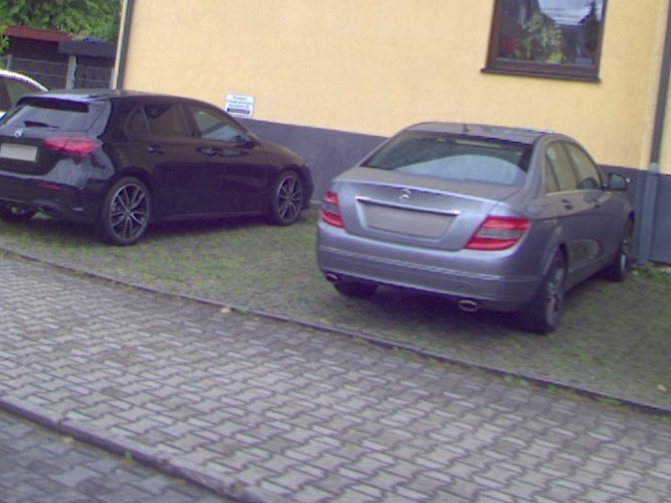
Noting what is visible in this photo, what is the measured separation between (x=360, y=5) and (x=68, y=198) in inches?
231

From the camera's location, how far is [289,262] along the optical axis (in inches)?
374

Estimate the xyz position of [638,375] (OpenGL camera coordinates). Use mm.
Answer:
(2011, -782, -6817)

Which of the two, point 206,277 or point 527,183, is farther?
point 206,277

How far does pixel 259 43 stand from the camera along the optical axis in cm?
1391

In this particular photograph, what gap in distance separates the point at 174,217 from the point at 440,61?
14.9ft

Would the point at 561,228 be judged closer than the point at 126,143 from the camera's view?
Yes

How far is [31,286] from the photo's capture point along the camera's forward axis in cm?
745

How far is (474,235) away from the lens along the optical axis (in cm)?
678

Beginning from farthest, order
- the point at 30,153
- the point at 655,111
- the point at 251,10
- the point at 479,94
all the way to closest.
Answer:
the point at 251,10
the point at 479,94
the point at 655,111
the point at 30,153

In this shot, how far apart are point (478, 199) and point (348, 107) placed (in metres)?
6.76

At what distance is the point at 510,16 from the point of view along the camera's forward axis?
1395cm

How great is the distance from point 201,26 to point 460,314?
7930mm

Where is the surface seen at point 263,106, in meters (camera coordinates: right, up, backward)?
(-1.04, 1.99, -13.90)

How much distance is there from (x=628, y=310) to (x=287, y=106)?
21.0ft

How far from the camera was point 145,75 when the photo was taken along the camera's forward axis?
14.9 m

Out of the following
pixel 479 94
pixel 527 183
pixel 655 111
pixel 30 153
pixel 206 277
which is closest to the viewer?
pixel 527 183

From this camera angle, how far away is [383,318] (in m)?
7.59

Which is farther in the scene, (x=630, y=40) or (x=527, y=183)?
(x=630, y=40)

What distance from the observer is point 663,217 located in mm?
10771

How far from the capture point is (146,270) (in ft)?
27.7

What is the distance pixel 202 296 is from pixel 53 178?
7.24 ft

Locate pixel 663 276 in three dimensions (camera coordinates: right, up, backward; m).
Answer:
(3.32, -0.22, -10.30)
